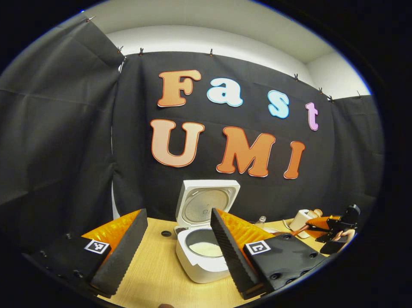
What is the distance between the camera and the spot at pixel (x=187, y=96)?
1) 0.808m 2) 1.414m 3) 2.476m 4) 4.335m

1) 0.808m

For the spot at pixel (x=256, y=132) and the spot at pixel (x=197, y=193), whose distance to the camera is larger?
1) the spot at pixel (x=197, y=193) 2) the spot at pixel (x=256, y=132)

2) the spot at pixel (x=256, y=132)

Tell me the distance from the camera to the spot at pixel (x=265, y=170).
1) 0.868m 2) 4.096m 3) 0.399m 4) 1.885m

1) 0.868m

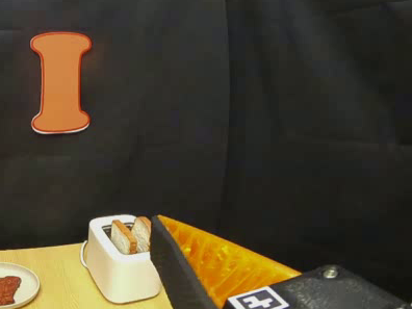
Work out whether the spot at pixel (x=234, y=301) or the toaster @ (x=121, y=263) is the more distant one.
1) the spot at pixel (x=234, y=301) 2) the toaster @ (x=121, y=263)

2) the toaster @ (x=121, y=263)

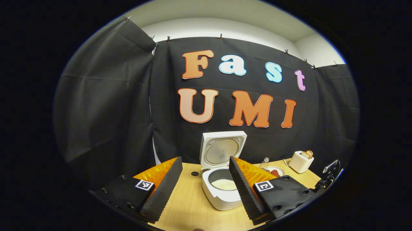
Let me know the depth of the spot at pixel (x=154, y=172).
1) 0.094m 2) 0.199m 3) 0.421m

1) 0.094m

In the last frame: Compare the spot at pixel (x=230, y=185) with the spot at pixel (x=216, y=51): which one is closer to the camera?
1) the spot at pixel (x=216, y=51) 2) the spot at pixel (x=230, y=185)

2) the spot at pixel (x=230, y=185)

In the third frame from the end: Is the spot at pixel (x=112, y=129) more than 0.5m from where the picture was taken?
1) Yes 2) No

1) Yes

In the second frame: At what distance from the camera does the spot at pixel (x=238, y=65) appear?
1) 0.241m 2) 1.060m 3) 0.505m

2) 1.060m

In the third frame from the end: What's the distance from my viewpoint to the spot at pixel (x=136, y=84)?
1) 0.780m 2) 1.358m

1) 0.780m

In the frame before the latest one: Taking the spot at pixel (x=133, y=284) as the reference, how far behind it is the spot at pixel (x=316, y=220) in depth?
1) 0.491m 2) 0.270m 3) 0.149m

2) 0.270m

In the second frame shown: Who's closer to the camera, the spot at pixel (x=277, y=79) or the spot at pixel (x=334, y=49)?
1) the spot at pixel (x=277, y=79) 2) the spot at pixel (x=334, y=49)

2) the spot at pixel (x=334, y=49)

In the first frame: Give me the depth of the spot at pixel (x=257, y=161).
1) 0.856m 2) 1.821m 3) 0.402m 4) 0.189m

1) 0.856m

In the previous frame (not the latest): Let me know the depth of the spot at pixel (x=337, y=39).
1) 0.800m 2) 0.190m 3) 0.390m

1) 0.800m

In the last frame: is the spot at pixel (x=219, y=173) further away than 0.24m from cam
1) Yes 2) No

1) Yes

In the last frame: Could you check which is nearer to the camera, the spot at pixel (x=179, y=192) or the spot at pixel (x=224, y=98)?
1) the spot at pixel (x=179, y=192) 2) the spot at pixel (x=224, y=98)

1) the spot at pixel (x=179, y=192)

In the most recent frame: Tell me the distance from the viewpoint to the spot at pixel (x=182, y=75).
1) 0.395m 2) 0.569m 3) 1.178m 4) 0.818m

4) 0.818m

